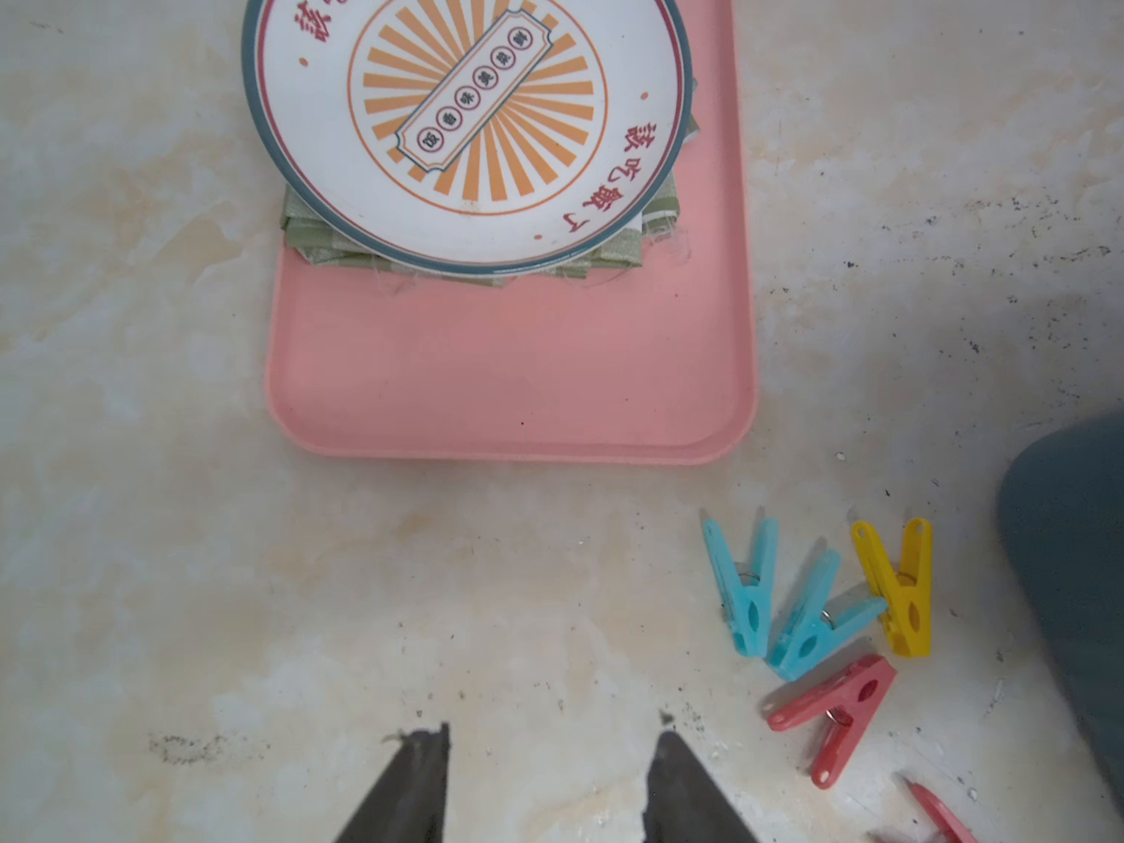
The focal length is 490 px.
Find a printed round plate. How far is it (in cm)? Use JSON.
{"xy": [476, 130], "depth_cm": 23.3}
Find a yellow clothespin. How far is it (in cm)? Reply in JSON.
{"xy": [906, 588], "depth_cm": 20.8}
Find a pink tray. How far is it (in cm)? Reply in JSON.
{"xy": [608, 368], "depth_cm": 23.1}
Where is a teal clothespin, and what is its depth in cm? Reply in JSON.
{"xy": [814, 634], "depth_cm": 20.3}
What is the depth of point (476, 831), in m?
0.195
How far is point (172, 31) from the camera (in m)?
0.259
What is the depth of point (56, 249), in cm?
23.6
